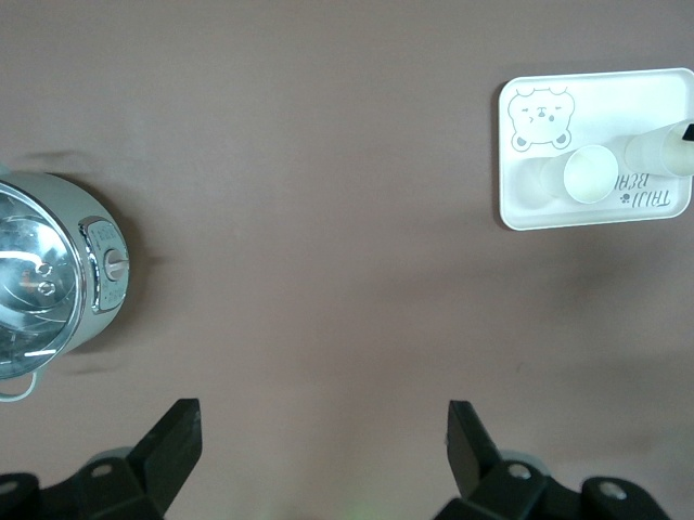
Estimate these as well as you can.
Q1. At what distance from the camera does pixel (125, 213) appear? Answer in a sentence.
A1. The estimated depth of pixel (125, 213) from the camera is 23.4 inches.

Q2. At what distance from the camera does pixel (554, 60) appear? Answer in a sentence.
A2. The estimated depth of pixel (554, 60) from the camera is 23.9 inches.

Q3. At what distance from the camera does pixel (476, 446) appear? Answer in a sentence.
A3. The estimated depth of pixel (476, 446) from the camera is 4.6 inches.

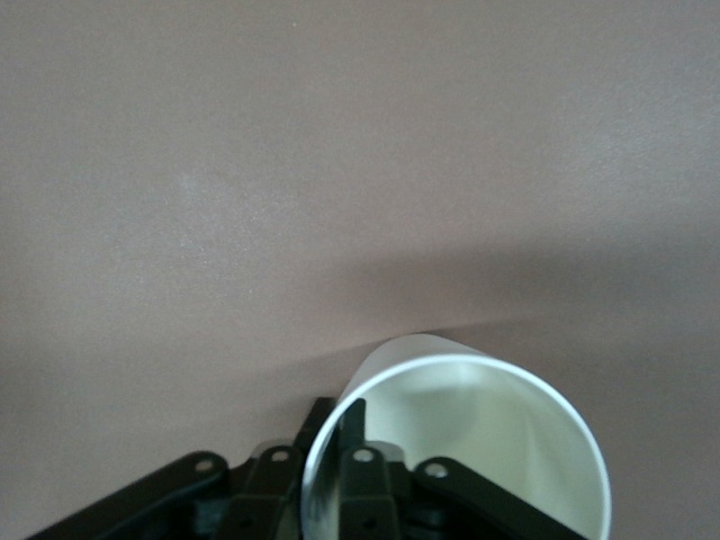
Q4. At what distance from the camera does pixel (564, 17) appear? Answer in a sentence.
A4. The estimated depth of pixel (564, 17) from the camera is 7.1 inches.

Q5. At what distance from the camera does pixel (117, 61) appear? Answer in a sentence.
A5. The estimated depth of pixel (117, 61) from the camera is 7.3 inches.

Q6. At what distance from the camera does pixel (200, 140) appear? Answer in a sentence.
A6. The estimated depth of pixel (200, 140) from the camera is 7.3 inches.

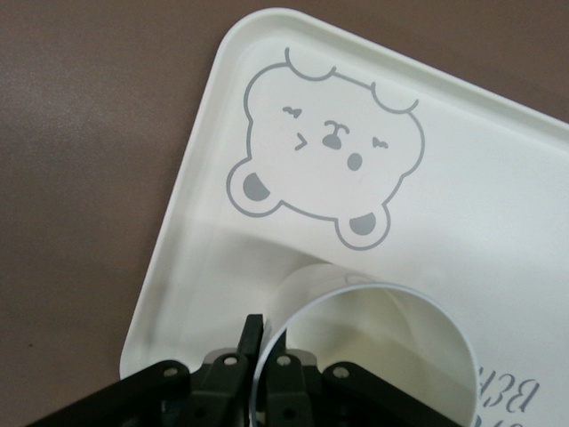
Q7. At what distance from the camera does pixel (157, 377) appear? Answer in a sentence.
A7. The estimated depth of pixel (157, 377) from the camera is 4.2 inches.

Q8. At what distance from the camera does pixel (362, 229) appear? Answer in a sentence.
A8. The estimated depth of pixel (362, 229) from the camera is 7.6 inches.

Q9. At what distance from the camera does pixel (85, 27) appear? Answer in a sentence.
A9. The estimated depth of pixel (85, 27) from the camera is 6.7 inches.

